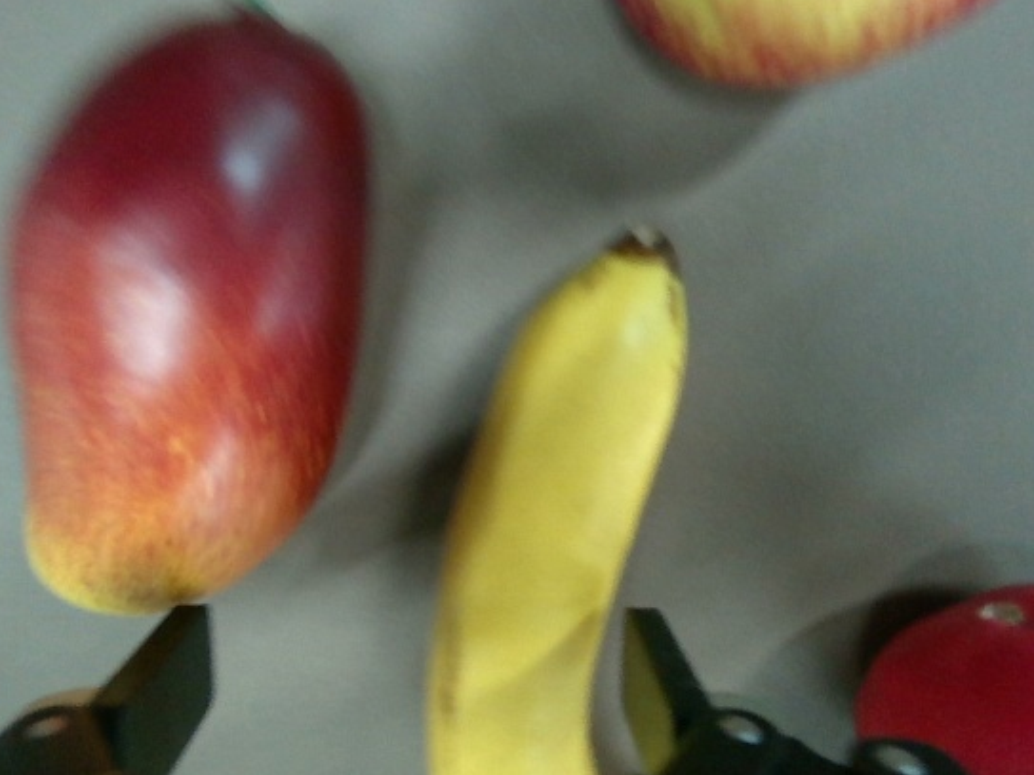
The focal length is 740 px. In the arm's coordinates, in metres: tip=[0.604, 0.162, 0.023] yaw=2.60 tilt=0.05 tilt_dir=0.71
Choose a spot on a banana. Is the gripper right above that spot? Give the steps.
Banana: pixel (574, 435)
Where the gripper would land: (425, 598)
Gap right in the picture ≈ 0.034 m
Gap up in the picture ≈ 0.051 m
Picture right, in the arm's axes = (cos(yaw), sin(yaw)) = (cos(2.60), sin(2.60)) = (-0.857, 0.516)
Picture up, in the arm's axes = (-sin(yaw), cos(yaw)) = (-0.516, -0.857)
Move = gap right · picture right + gap up · picture up = 0.034 · (-0.857, 0.516) + 0.051 · (-0.516, -0.857) = (-0.055, -0.026) m
Target = tip + move = (0.604, 0.162) + (-0.055, -0.026) = (0.549, 0.136) m
Length of the move = √((-0.055)² + (-0.026)²) = 0.061 m
Lined up (within 0.02 m)? 0.061 ≥ 0.02, so no
